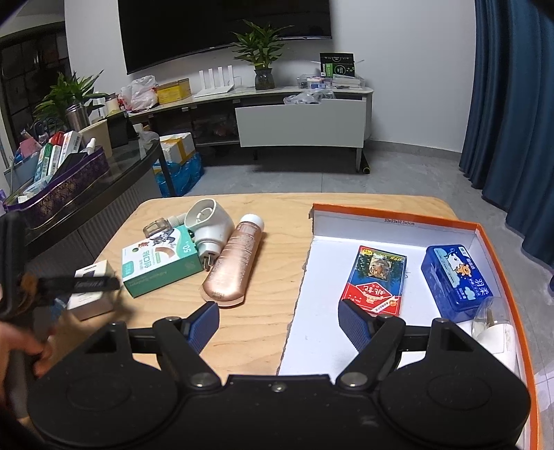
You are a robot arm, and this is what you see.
The camera is separated from the orange-rimmed white tray located at column 391, row 214 by 11 in.
Seen from the camera, the blue tin located at column 457, row 281 lies at a depth of 9 in.
Relative to the camera, the point at column 232, row 260 sits at a depth of 11 in.
From the lens, the red card box located at column 375, row 280 is about 10 in away.
From the camera's viewpoint, the closer of the point at column 174, row 130 and the point at column 267, row 314 is the point at column 267, row 314.
